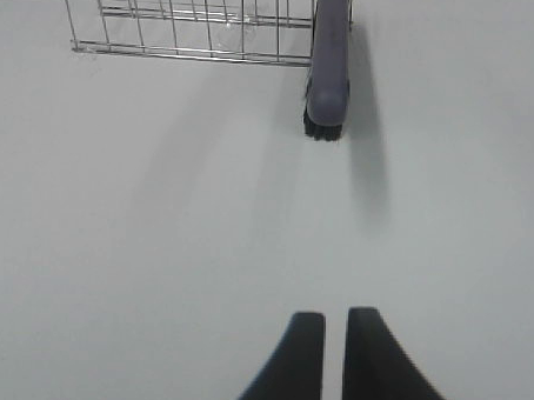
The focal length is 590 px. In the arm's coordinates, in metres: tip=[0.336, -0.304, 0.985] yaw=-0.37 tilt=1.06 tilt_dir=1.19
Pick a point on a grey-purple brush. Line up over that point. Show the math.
Grey-purple brush: pixel (329, 42)
Where the gripper would land: below the image
Error right in the image ~ 0.008 m
Error up in the image ~ 0.339 m
Image right, in the arm's axes = (cos(yaw), sin(yaw)) = (cos(-0.37), sin(-0.37)) = (0.932, -0.362)
Image up, in the arm's axes = (-sin(yaw), cos(yaw)) = (0.362, 0.932)
Move = error right * image right + error up * image up = 0.008 * (0.932, -0.362) + 0.339 * (0.362, 0.932) = (0.130, 0.313) m
Target = tip + move = (0.336, -0.304) + (0.130, 0.313) = (0.466, 0.009) m
Distance to move = sqrt(0.130**2 + 0.313**2) = 0.339 m
Lined up to begin with (within 0.02 m)? 0.339 >= 0.02, so no
